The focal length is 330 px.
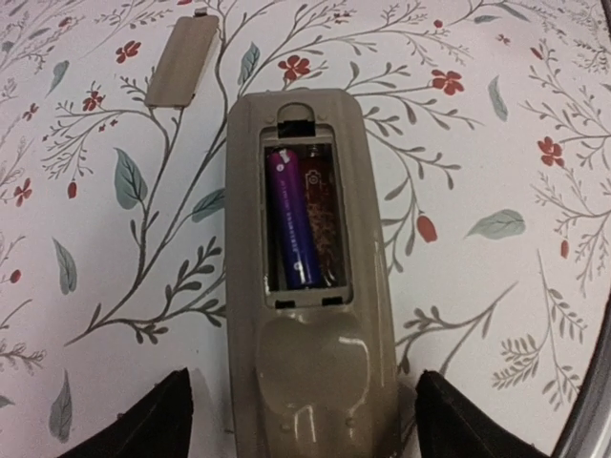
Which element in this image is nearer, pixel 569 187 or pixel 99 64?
pixel 569 187

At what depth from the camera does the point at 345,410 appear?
76 millimetres

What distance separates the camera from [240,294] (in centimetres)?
8.8

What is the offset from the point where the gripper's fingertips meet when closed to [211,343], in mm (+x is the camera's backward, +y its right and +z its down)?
(-8, -31, -12)

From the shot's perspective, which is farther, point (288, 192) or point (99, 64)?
point (99, 64)

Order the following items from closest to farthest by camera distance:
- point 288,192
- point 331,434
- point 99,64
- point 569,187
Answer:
1. point 331,434
2. point 288,192
3. point 569,187
4. point 99,64

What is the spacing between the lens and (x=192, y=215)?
116 mm

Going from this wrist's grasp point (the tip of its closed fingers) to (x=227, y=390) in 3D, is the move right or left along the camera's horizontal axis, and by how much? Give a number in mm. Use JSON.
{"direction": "left", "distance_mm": 25}

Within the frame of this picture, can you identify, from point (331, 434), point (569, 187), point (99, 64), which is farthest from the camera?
point (99, 64)

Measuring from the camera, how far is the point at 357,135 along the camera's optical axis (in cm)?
10.4

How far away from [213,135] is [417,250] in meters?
0.091

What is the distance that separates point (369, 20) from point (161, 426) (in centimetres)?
19.6

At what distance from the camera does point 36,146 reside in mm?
127

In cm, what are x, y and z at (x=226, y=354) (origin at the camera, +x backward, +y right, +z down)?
(-10.1, -2.5, 4.3)

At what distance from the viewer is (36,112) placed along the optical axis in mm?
134

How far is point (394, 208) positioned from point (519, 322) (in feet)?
0.222

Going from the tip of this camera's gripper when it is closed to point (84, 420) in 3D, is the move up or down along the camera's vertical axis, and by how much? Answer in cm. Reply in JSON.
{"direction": "down", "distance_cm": 2.4}

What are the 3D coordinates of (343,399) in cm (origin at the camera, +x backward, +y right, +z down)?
(-7.7, 1.1, 4.6)

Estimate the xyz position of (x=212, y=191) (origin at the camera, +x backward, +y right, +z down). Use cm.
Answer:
(-11.8, -3.4, -1.3)

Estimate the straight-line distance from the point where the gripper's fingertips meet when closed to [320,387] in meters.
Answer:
0.018

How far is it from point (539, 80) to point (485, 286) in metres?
0.131

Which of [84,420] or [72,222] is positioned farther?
[72,222]

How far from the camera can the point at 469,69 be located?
0.140 m

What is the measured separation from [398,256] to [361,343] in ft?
0.132

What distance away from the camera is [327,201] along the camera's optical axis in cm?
9.9

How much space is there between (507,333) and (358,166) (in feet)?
0.276

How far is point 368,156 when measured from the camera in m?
0.102
